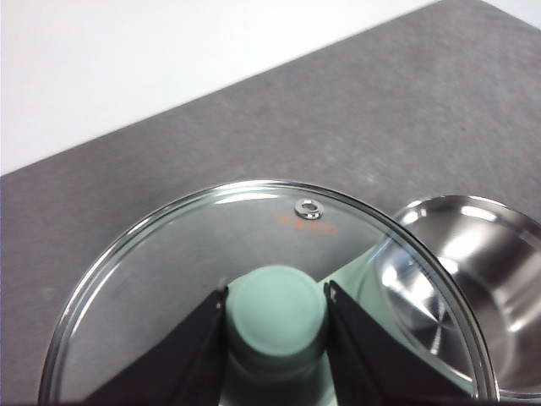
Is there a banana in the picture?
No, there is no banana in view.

what is distance between the surface at (169, 313) and the point @ (474, 288)
Roughly is fine.
Around 32 centimeters.

Need to know the nearer one: the surface at (449, 365) or the point @ (474, 288).
The surface at (449, 365).

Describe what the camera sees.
A clear lid with a metal rim and a pale green knob is in front of the gripper, with a shiny metal bowl to the right on a dark grey surface.

Where along the depth axis is the surface at (169, 313), counting from the camera? Roughly is fine.
Around 15 centimeters.

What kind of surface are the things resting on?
A dark grey surface

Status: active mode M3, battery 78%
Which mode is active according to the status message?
Mode M3

